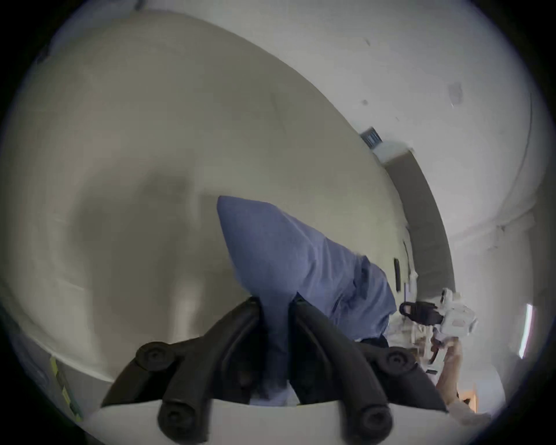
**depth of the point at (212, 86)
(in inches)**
~8.9 inches

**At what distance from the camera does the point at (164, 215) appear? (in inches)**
~5.4 inches

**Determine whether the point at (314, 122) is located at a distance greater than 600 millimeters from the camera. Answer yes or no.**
no

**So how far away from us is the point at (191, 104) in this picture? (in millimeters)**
~187 millimeters

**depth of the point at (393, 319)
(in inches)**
~17.4 inches

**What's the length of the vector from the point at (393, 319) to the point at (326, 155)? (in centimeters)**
~61.7 centimeters

